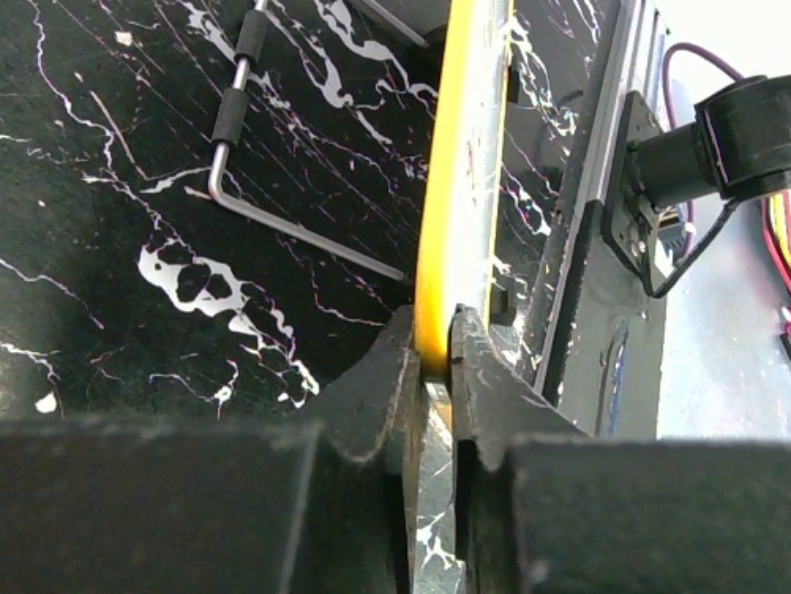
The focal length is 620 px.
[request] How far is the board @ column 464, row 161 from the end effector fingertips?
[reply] 1.7 in
